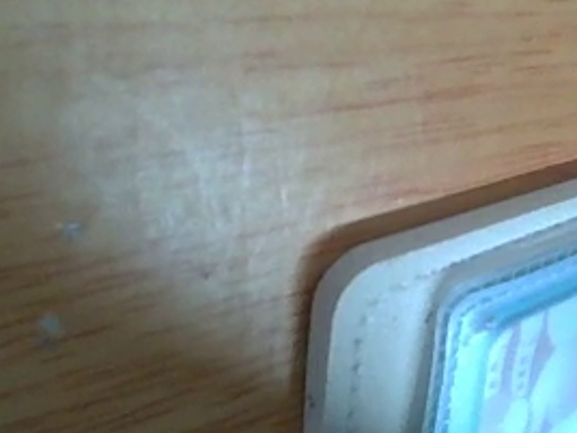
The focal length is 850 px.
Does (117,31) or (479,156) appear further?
(479,156)

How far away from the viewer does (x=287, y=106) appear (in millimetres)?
63

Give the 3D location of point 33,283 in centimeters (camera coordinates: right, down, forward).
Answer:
(-1.7, 0.5, 5.9)

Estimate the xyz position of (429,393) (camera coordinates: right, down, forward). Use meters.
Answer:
(0.014, 0.018, 0.082)

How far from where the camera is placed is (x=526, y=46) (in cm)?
7.4

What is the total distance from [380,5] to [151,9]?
0.02m

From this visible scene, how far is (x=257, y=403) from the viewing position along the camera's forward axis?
0.08 meters

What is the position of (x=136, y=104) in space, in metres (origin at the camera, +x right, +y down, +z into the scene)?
(-0.010, -0.007, 0.057)

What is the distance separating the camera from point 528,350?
8.6 cm

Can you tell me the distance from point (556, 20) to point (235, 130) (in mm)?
33

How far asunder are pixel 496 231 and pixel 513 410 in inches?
0.89

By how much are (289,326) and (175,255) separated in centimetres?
1.4

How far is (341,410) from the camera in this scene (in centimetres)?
7.7

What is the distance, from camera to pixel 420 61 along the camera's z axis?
0.07 m

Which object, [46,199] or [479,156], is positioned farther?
[479,156]

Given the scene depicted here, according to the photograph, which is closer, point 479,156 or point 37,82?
point 37,82

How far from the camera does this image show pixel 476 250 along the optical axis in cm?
7.9

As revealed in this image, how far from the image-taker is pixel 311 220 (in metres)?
0.07

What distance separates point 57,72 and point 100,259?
0.045 ft

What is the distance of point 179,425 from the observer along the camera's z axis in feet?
0.24
